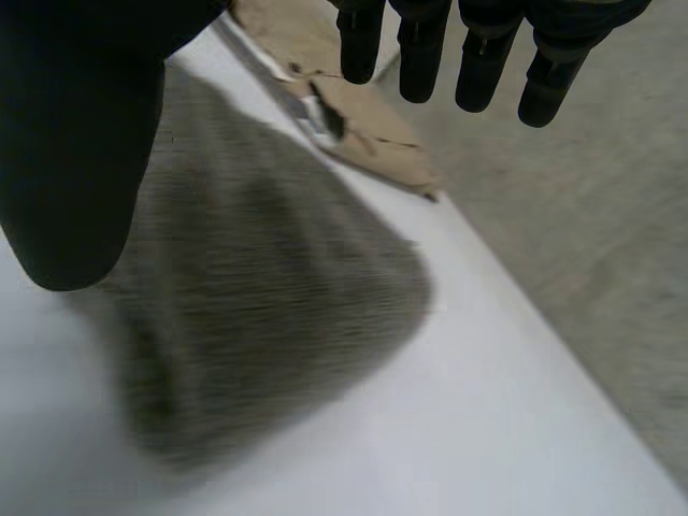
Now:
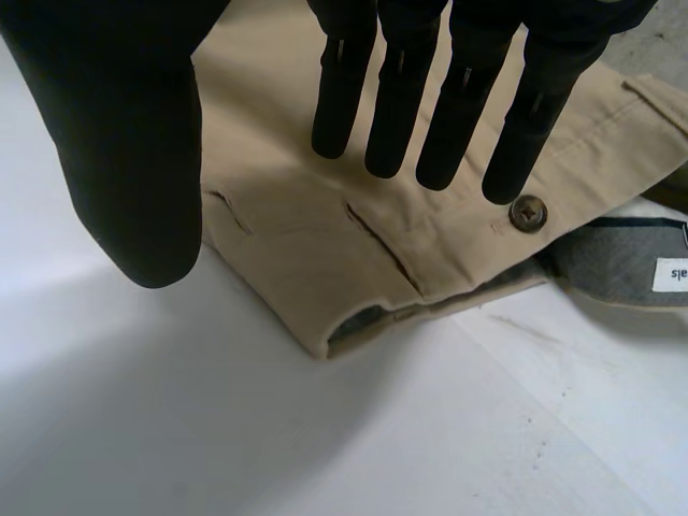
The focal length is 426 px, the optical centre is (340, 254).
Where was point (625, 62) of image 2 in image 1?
[664, 321]
